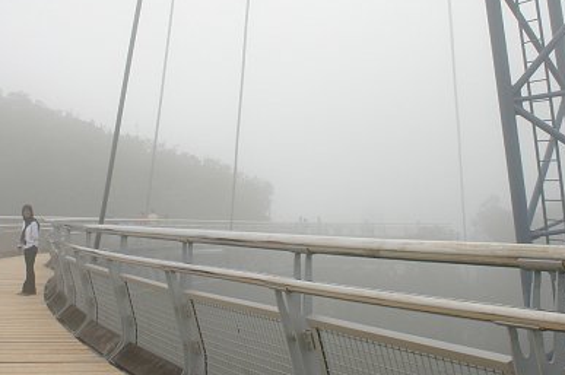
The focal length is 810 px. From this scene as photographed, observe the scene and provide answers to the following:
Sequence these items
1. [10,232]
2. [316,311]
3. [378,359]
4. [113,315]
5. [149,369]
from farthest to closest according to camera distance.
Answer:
[10,232]
[113,315]
[149,369]
[316,311]
[378,359]

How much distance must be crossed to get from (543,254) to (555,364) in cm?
39

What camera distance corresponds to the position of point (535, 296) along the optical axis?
119 inches

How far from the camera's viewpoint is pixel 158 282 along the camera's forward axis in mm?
6467

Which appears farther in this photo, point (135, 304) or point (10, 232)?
point (10, 232)

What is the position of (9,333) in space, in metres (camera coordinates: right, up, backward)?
(-3.30, -1.76, -9.72)

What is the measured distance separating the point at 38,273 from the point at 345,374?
17.7m

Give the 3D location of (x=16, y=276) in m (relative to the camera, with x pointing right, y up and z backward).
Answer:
(-6.42, -2.15, -19.36)

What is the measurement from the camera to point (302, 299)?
4.38 m

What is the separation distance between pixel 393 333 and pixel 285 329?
88 centimetres

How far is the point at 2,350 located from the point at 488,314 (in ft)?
21.3

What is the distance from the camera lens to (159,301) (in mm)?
6557

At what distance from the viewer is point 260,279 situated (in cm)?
453

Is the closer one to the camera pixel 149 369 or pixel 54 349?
pixel 149 369

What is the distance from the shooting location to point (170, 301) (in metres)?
6.06

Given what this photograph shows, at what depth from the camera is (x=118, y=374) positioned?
7137 mm

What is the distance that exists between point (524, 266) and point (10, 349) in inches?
266

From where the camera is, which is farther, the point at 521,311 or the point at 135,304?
the point at 135,304

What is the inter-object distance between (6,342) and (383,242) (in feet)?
21.6

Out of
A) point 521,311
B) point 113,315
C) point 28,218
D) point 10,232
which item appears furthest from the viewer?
point 10,232

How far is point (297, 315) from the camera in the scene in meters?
4.36

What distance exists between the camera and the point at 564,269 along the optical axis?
290 centimetres

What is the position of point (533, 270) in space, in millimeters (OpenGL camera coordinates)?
(904, -298, -2984)
